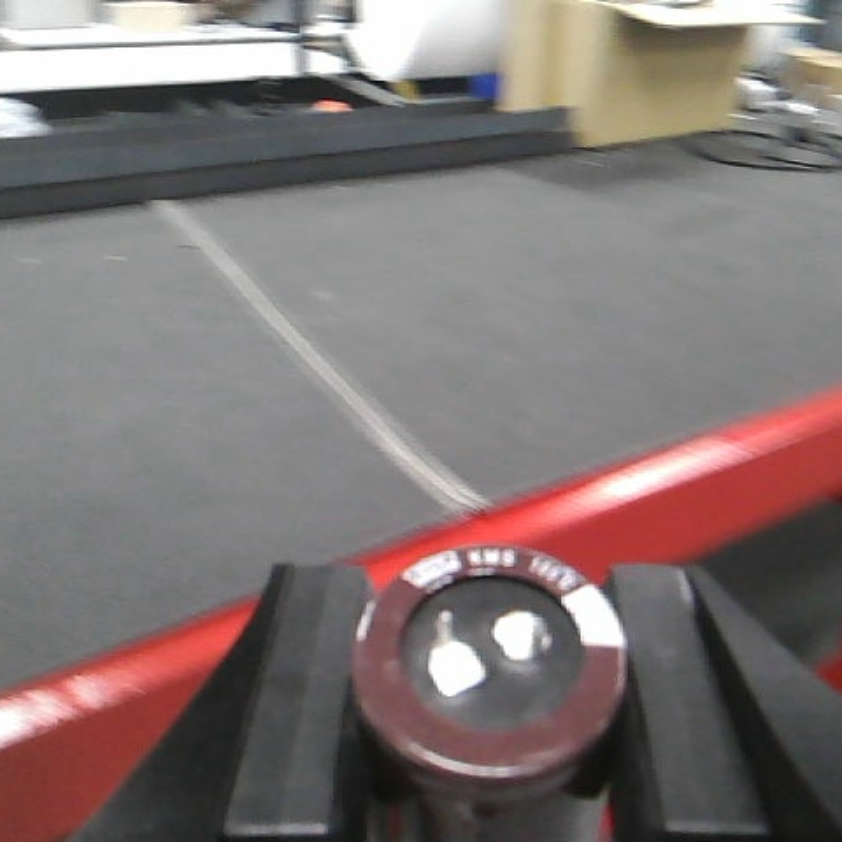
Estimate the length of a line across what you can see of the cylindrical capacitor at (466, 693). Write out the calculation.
Physical size ≈ 2.7 cm
Edges: (356, 693), (621, 693)
Size in the image = 621 − 356 = 265 px
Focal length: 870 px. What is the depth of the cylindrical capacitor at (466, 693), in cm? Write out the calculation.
Depth = focal length × physical size / size in the image = 870 × 2.7 / 265 = 8.9 cm
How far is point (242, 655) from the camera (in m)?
0.096
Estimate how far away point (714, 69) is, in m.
1.361
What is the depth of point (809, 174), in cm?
144.1
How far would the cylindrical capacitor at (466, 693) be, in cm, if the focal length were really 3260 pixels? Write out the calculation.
Depth = focal length × physical size / size in the image = 3260 × 2.7 / 265 = 33.2 cm
